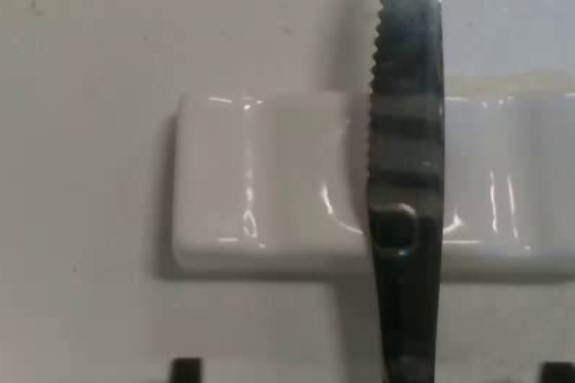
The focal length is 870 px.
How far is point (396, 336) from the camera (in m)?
0.202
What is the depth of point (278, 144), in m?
0.205
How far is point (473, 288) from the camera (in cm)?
21.5
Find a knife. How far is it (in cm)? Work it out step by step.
Pixel: (406, 149)
Edge pixels: (368, 216), (443, 216)
Size in the image = 443 − 368 = 75 px
True size ≈ 1.7 cm
Depth = focal length × true size / size in the image = 870 × 1.7 / 75 = 19.7 cm
